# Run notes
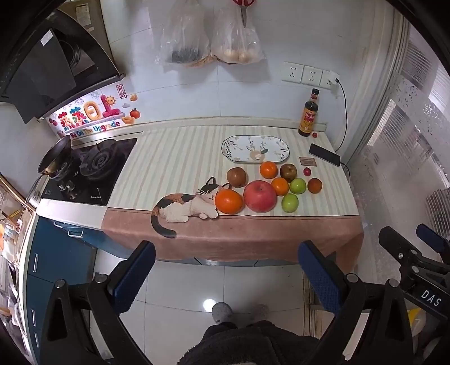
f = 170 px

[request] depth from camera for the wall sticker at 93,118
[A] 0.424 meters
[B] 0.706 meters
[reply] [B] 0.706 meters
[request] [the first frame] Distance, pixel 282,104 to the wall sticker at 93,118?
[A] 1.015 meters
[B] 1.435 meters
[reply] [A] 1.015 meters
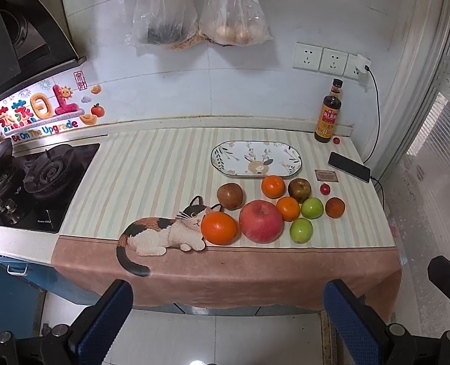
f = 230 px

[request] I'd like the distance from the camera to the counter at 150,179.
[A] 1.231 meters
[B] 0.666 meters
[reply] [B] 0.666 meters
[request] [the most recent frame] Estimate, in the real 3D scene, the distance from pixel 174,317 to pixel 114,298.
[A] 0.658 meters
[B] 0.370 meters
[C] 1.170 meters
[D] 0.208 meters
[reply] [C] 1.170 meters
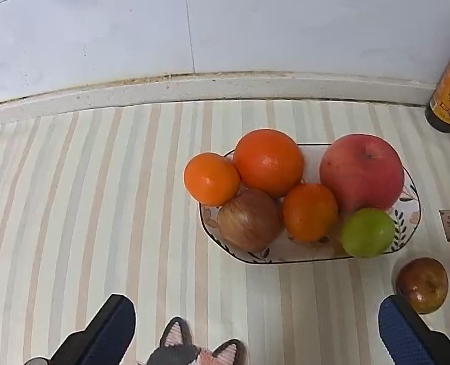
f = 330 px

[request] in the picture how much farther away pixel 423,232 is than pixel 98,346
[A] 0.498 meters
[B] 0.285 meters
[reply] [B] 0.285 meters
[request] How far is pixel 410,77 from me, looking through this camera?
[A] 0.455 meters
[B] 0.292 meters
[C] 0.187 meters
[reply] [A] 0.455 meters
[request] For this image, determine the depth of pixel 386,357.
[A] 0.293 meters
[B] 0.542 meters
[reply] [A] 0.293 meters
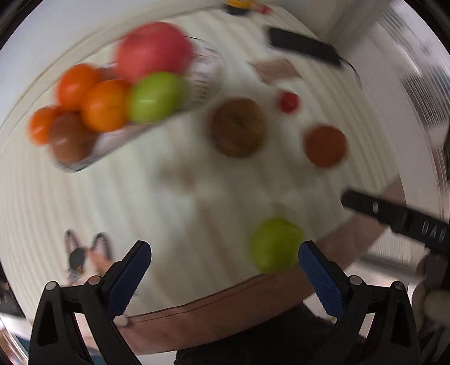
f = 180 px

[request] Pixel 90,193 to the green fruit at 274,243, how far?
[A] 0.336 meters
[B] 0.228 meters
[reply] [B] 0.228 meters
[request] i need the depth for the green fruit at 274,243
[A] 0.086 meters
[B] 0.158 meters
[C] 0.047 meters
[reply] [B] 0.158 meters
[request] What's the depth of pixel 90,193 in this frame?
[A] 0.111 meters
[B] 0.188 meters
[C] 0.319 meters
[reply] [B] 0.188 meters
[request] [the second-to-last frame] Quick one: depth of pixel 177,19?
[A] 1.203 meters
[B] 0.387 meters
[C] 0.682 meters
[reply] [B] 0.387 meters
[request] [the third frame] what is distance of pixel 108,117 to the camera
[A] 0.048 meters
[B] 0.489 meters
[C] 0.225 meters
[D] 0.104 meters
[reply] [B] 0.489 meters
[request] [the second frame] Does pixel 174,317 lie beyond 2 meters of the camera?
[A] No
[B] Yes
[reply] [A] No
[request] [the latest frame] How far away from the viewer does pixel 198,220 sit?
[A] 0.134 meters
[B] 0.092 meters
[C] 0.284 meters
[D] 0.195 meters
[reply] [D] 0.195 meters
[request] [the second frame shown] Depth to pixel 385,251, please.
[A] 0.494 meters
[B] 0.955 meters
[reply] [A] 0.494 meters
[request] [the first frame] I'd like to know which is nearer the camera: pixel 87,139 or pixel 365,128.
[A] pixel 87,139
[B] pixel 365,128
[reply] [B] pixel 365,128
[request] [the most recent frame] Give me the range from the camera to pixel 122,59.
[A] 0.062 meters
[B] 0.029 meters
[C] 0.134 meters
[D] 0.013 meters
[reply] [C] 0.134 meters
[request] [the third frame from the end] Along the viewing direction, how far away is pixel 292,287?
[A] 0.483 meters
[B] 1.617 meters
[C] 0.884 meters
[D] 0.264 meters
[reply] [A] 0.483 meters
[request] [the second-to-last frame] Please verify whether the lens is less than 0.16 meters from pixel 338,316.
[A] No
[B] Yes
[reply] [A] No
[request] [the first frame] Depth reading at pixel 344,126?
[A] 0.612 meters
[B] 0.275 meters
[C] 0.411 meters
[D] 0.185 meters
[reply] [A] 0.612 meters
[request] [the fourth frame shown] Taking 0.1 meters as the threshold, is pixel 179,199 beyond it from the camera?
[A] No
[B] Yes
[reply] [B] Yes
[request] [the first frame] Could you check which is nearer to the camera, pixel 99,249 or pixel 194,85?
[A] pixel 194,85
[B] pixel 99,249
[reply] [A] pixel 194,85
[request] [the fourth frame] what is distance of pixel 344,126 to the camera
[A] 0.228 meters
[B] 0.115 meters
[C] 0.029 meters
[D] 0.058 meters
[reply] [A] 0.228 meters
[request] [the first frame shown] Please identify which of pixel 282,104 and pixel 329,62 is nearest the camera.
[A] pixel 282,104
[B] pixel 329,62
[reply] [B] pixel 329,62
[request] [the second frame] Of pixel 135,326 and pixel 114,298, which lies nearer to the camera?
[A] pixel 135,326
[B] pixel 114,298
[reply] [B] pixel 114,298
